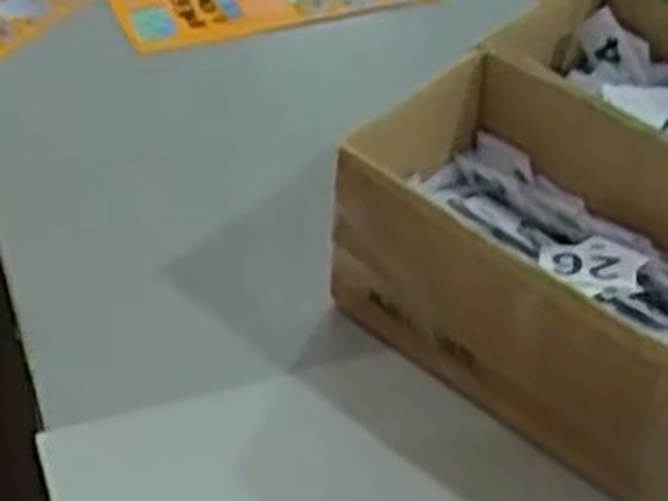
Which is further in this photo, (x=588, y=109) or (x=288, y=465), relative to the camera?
(x=588, y=109)

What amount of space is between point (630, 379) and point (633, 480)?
0.04 m

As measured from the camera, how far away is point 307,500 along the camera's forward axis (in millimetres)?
414

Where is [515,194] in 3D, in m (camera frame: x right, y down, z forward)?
(0.067, -0.021, 0.489)

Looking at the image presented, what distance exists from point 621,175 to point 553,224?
31 mm

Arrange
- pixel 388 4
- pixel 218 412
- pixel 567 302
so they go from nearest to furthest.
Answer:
pixel 567 302 → pixel 218 412 → pixel 388 4

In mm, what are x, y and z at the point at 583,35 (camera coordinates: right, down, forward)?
(97, -83, 511)

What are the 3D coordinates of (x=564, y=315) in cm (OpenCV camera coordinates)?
(7.0, 2.0, 40.1)

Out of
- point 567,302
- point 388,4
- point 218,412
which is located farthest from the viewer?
point 388,4

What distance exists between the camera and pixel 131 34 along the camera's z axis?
578 mm

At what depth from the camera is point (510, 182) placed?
1.606ft

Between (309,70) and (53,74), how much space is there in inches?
4.63

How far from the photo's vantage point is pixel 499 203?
492 mm

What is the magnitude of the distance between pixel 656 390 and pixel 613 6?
7.08 inches

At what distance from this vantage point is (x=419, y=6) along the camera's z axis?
2.003ft

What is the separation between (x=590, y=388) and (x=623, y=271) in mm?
53

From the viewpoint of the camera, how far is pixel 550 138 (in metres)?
0.48

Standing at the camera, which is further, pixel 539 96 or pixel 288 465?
pixel 539 96

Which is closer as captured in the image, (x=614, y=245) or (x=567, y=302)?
(x=567, y=302)

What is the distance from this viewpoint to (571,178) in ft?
1.59

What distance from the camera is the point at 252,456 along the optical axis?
42.1 cm

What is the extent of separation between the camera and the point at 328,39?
0.61 metres

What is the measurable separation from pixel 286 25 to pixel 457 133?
14.1cm
